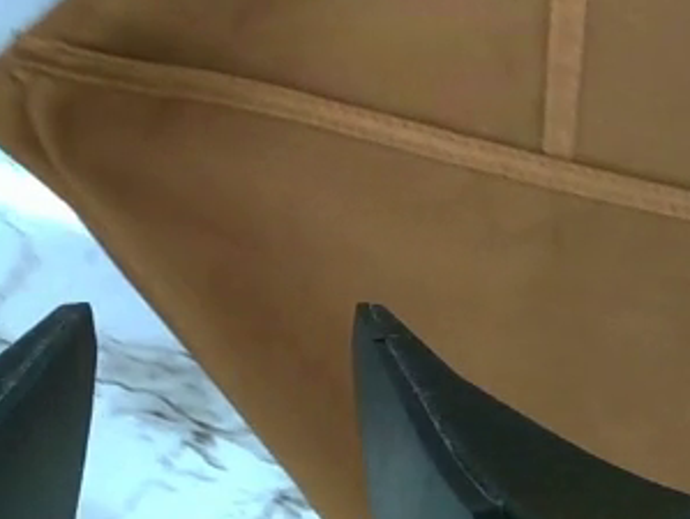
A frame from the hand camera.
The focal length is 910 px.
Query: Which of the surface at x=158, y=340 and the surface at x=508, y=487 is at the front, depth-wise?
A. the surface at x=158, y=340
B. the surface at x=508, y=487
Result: B.
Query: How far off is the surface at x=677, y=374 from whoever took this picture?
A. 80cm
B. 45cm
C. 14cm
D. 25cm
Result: D.
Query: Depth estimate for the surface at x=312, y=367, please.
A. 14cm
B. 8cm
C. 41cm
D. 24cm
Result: D.
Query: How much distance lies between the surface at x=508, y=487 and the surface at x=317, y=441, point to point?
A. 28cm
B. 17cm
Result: B.
